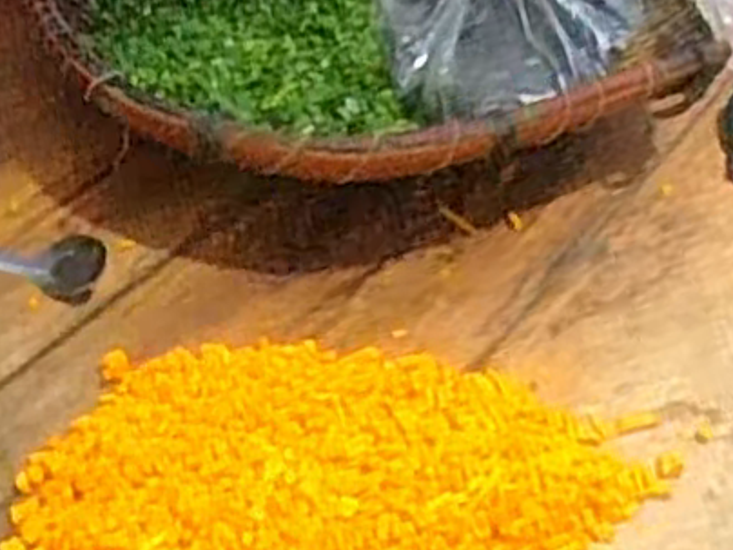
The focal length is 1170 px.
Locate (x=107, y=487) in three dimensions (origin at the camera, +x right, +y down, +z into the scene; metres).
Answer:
(-0.129, 0.105, 0.573)

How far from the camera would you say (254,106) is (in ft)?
2.675

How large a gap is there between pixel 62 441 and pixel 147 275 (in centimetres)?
15.4

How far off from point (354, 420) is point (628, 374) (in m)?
0.182

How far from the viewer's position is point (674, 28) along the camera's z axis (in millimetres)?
918

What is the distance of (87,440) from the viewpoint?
608mm

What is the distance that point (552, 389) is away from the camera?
68.8 centimetres

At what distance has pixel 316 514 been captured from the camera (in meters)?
0.551

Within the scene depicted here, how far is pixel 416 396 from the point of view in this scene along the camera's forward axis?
640mm

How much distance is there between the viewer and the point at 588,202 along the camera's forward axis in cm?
84.3

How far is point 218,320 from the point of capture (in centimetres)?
71.7

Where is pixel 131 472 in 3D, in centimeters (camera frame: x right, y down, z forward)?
(-11.7, 9.7, 57.5)

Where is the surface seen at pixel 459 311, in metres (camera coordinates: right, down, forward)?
(0.053, 0.021, 0.740)

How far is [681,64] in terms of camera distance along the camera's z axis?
2.657 ft

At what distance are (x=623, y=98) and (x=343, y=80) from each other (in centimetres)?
19.9
